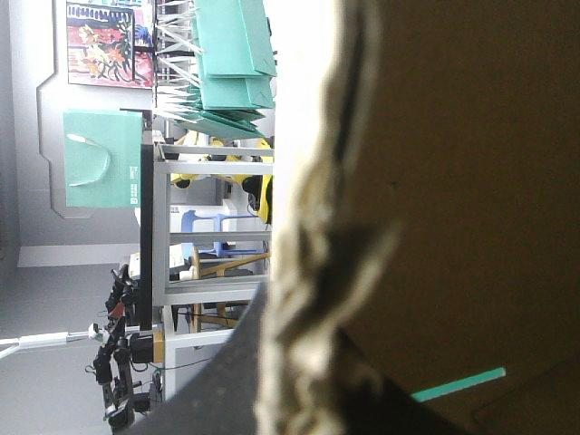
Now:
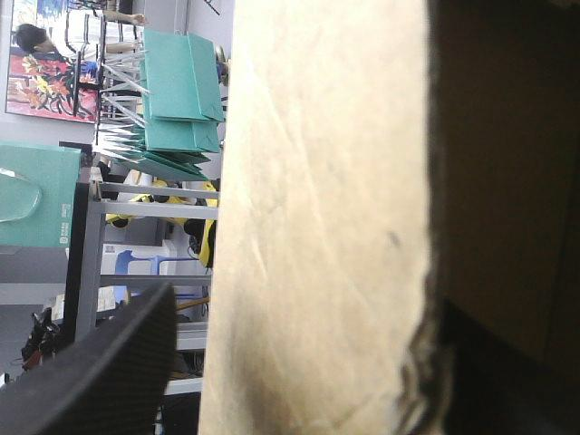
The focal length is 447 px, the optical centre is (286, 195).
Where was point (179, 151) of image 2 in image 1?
[235, 109]
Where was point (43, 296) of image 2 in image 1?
[117, 256]
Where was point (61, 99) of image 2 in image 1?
[117, 66]
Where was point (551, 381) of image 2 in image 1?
on the gripper
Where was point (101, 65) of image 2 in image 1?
[155, 27]
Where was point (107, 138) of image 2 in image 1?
[165, 100]
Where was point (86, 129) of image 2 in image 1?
[143, 95]
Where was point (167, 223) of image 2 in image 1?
[225, 183]
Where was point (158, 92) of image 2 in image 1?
[210, 50]
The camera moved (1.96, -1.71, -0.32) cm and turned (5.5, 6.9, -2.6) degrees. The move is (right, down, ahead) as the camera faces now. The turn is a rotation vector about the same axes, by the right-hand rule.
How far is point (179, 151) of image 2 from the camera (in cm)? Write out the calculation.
Same point in image 1: (235, 109)
Lens distortion: small
Corrected for the turn = (235, 109) rotated by (-5.5, -6.9, 2.6) degrees = (184, 148)
Shift in x = 184 - 179 = 5 px, too small to triangulate
Depth ≈ 221.2 cm
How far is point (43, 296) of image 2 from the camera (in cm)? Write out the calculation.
Same point in image 1: (117, 256)
Lens distortion: small
Corrected for the turn = (117, 256) rotated by (-5.5, -6.9, 2.6) degrees = (45, 296)
Shift in x = 45 - 43 = 2 px, too small to triangulate
Depth ≈ 556.6 cm
